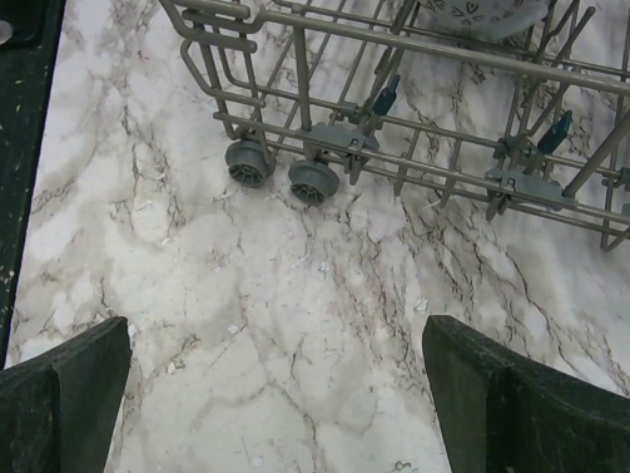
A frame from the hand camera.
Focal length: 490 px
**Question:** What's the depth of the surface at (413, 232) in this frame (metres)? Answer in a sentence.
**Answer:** In this image, the depth of the surface at (413, 232) is roughly 0.345 metres.

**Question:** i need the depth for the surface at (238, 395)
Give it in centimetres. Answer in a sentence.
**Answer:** Looking through the camera, the surface at (238, 395) is about 29.8 centimetres away.

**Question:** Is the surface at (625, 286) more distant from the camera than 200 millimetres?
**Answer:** yes

